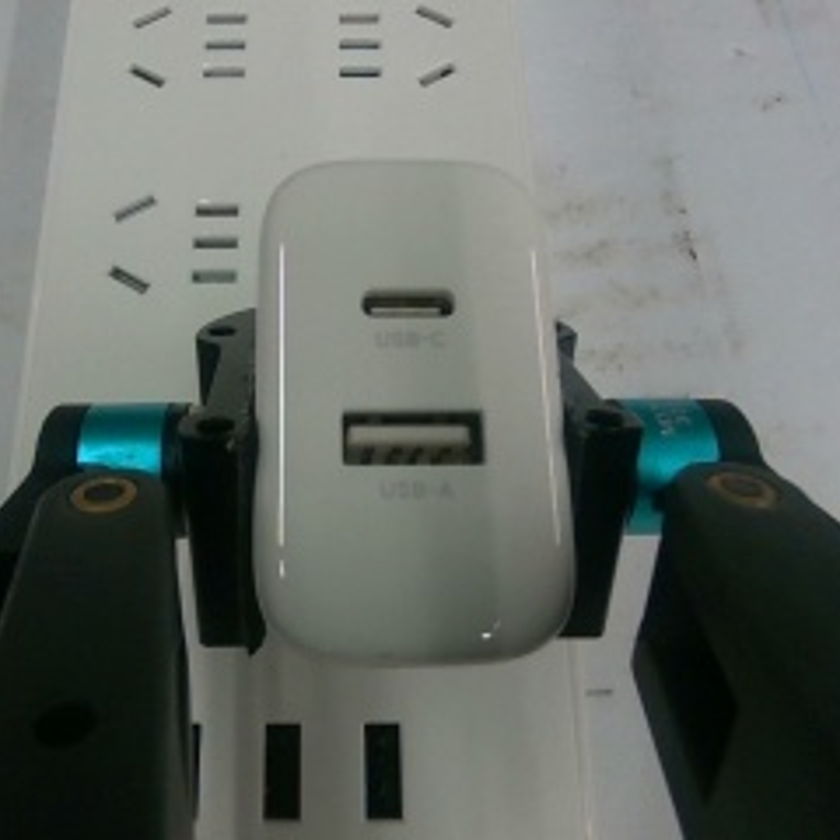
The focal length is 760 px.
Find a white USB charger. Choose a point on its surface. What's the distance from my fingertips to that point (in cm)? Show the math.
Where the fingertips would meet: at (377, 463), depth ≈ 11.2 cm
White USB charger: at (411, 404), depth ≈ 8.6 cm
Ahead = object depth - fingertip depth = 8.6 - 11.2 = -2.6 cm
Right of the fingertips ≈ 0.2 cm
Down from the fingertips ≈ -0.8 cm
Straight-line distance = √(ahead² + right² + down²) = √((-2.6)² + 0.2² + (-0.8)²) = 2.7 cm
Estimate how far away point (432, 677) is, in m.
0.109
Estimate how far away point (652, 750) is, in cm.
13.3
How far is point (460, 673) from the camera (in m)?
0.109
